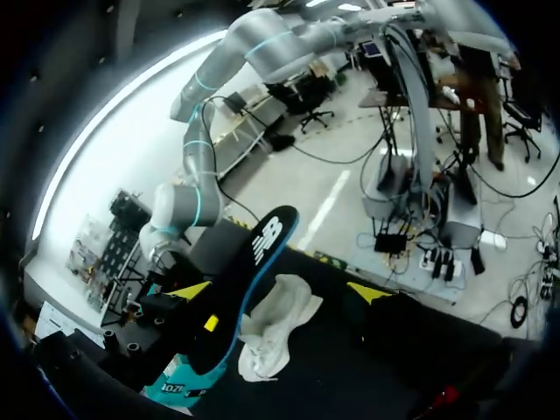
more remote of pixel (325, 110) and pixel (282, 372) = pixel (325, 110)
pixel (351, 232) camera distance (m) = 1.31
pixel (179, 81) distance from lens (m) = 2.20
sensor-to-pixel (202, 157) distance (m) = 0.45
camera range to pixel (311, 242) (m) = 1.47
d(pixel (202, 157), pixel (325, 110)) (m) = 3.24
